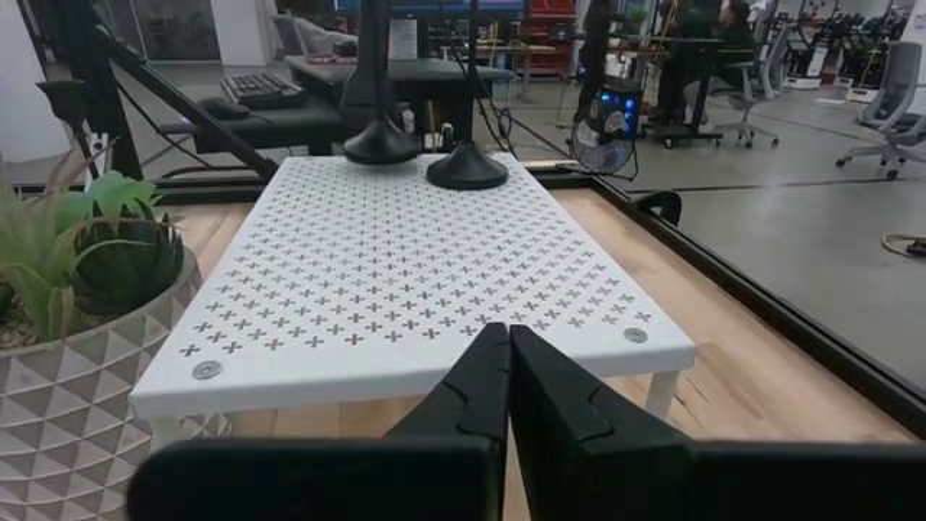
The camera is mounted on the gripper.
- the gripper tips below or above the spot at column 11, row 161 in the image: Below.
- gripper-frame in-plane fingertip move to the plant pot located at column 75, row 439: Left: 202 millimeters and down: 106 millimeters.
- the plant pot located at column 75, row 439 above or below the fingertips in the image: Below.
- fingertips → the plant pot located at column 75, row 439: 244 millimeters.
